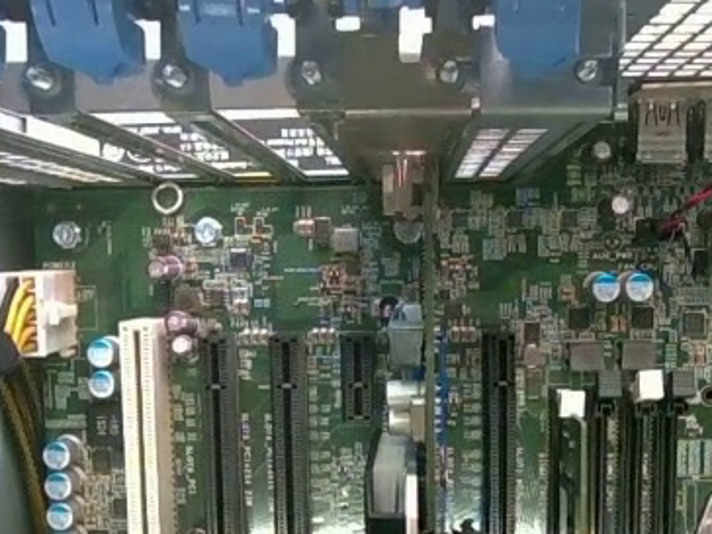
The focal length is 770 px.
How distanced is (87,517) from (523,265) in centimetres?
15.0

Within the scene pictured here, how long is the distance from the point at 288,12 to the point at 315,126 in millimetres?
22

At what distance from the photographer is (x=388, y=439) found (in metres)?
0.17

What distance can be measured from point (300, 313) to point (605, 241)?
0.09 meters

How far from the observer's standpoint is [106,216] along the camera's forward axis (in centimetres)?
23.1

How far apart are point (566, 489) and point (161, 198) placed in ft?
0.48

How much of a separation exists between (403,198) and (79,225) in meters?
0.11

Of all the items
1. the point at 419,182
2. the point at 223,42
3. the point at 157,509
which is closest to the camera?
the point at 223,42

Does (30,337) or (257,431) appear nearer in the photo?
(30,337)

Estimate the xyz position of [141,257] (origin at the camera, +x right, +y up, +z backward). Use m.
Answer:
(-0.062, 0.003, -0.230)

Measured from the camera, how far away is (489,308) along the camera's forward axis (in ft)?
0.73

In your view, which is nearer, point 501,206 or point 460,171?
point 460,171

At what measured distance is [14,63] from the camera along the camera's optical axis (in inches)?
4.68

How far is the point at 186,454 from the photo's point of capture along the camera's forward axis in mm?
229

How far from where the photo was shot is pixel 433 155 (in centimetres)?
16.3

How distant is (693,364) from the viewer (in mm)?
218

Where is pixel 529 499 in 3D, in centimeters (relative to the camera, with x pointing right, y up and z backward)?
(5.1, -6.9, -22.1)

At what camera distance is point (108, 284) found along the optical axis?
0.23m

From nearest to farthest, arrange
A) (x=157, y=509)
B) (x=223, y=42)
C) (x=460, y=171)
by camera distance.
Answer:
1. (x=223, y=42)
2. (x=460, y=171)
3. (x=157, y=509)

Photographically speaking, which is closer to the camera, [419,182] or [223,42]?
[223,42]

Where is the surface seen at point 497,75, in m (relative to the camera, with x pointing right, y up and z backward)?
(0.021, 0.028, -0.114)

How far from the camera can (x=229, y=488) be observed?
22.7cm

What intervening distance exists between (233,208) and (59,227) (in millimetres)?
51
